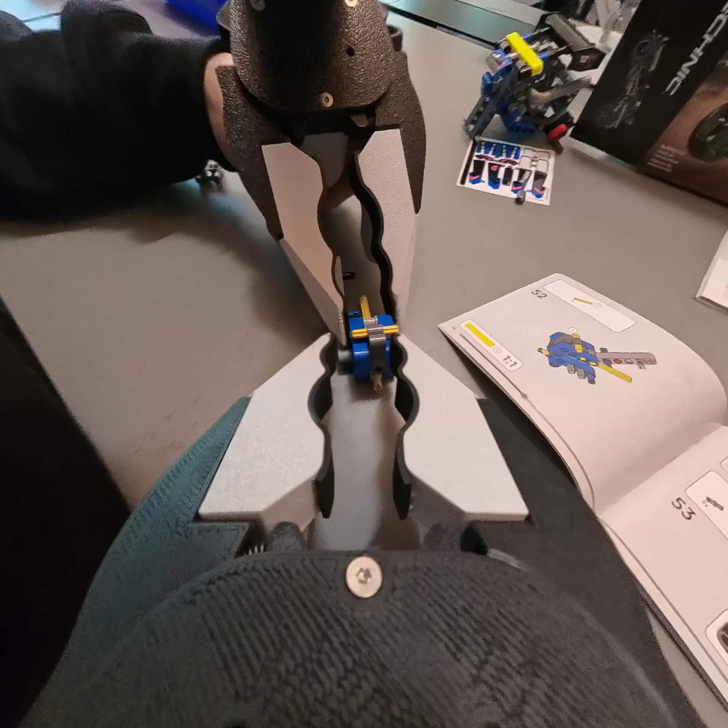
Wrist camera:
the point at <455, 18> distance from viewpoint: 44cm
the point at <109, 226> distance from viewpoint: 24cm
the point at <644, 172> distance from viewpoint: 28cm
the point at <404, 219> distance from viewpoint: 16cm
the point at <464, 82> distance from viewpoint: 35cm
